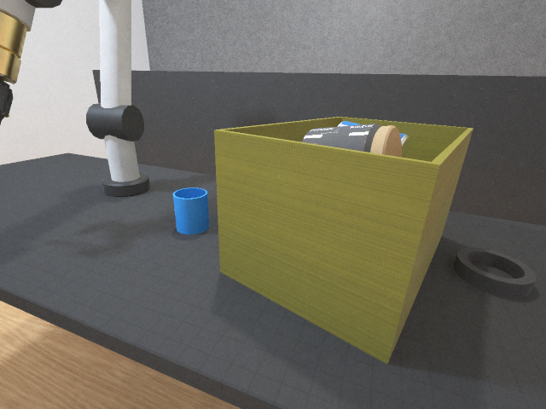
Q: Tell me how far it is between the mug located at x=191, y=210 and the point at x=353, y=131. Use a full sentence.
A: Between the mug located at x=191, y=210 and the point at x=353, y=131, the distance is 34.6 centimeters.
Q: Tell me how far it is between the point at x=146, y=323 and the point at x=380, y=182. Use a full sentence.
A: Between the point at x=146, y=323 and the point at x=380, y=182, the distance is 31.5 centimeters.
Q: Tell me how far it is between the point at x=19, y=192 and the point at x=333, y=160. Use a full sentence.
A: Between the point at x=19, y=192 and the point at x=333, y=160, the distance is 86.0 centimeters.
